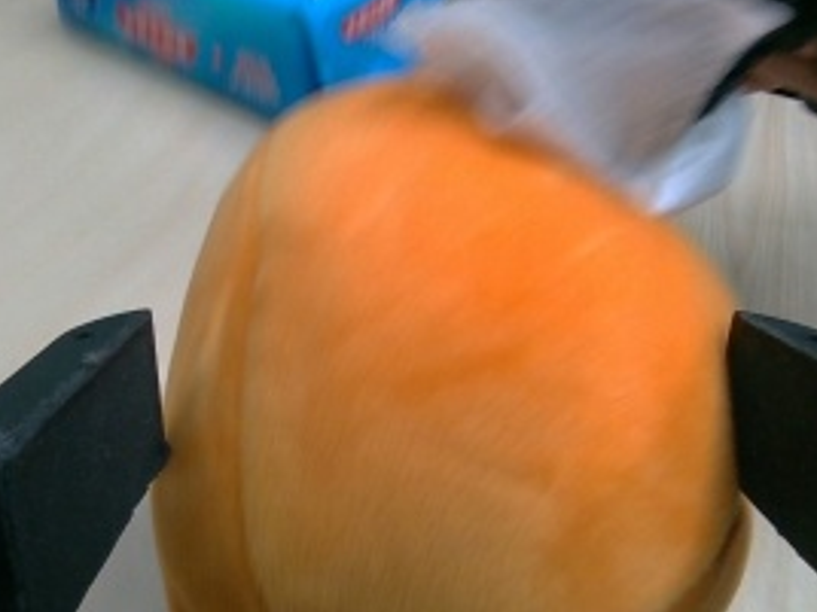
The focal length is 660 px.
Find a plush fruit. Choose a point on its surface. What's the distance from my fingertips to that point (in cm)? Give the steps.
Where the fingertips would meet: at (438, 337), depth ≈ 11.2 cm
Plush fruit: at (446, 485), depth ≈ 8.0 cm
Forward = object depth - fingertip depth = 8.0 - 11.2 = -3.2 cm
Right of the fingertips ≈ -0.2 cm
Down from the fingertips ≈ 1.6 cm
Straight-line distance = sqrt(forward^2 + right^2 + down^2) = sqrt((-3.2)^2 + (-0.2)^2 + 1.6^2) = 3.6 cm
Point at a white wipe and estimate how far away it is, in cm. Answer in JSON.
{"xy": [586, 62], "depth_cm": 11.0}
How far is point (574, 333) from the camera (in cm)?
8.6
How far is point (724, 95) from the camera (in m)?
0.12
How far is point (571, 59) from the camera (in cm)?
10.9
